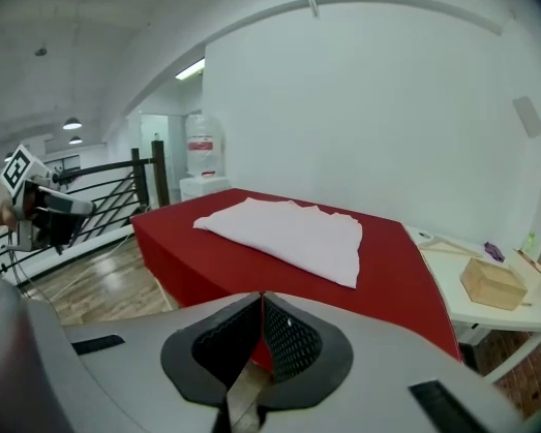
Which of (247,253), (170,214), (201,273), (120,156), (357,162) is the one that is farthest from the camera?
(120,156)

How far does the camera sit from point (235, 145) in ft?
3.640

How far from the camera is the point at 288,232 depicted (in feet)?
1.785

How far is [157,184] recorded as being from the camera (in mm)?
2006

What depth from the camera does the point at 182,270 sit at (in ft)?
1.249

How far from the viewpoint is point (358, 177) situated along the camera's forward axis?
2.563 ft

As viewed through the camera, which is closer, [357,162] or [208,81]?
[357,162]

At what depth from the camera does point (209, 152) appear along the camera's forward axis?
1008mm

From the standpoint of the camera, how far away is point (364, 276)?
360 millimetres

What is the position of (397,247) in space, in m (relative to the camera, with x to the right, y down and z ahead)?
(0.473, 0.113, 0.489)

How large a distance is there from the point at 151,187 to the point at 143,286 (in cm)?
180.6

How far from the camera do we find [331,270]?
14.39 inches

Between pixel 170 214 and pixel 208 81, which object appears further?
pixel 208 81

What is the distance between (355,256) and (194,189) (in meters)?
1.030

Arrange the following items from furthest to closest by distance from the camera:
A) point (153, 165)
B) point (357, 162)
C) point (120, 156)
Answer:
point (120, 156) > point (153, 165) > point (357, 162)

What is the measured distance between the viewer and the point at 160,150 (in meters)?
1.900

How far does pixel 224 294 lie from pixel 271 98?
3.580 feet

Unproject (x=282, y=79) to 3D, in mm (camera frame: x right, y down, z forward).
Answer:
(88, -859, 792)

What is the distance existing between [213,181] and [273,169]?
438mm

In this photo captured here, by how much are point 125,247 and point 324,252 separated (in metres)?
2.221

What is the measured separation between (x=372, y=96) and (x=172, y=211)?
46.70 inches

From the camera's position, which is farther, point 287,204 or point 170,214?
point 287,204

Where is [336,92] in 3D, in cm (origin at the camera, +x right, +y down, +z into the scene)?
(36.8, -67.4, 69.0)
